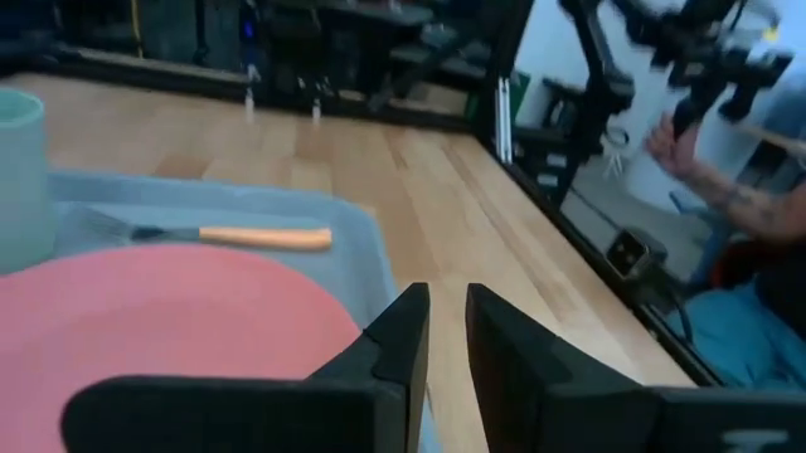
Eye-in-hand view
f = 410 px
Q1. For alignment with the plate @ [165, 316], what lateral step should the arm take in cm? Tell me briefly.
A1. Around 17 cm to the left.

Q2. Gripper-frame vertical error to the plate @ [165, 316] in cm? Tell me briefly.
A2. Estimate: 9 cm down.

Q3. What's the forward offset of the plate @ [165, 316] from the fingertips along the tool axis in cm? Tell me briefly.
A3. Roughly 13 cm.

